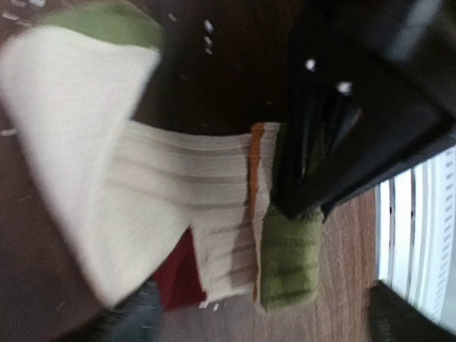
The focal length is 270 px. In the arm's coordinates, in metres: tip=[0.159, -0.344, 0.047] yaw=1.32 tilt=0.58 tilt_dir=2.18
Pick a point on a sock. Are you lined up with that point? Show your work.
Sock: pixel (287, 242)
Going straight down, the gripper lands at: (236, 265)
Error right in the image ≈ 0.015 m
Error up in the image ≈ 0.017 m
Image right, in the arm's axes = (cos(yaw), sin(yaw)) = (cos(1.32), sin(1.32)) = (0.248, 0.969)
Image up, in the arm's axes = (-sin(yaw), cos(yaw)) = (-0.969, 0.248)
Move = error right × image right + error up × image up = 0.015 × (0.248, 0.969) + 0.017 × (-0.969, 0.248) = (-0.013, 0.019) m
New position = tip + move = (0.159, -0.344) + (-0.013, 0.019) = (0.146, -0.325) m
Distance to move = √((-0.013)² + 0.019²) = 0.023 m
Lined up (within 0.02 m)? 0.023 ≥ 0.02, so no
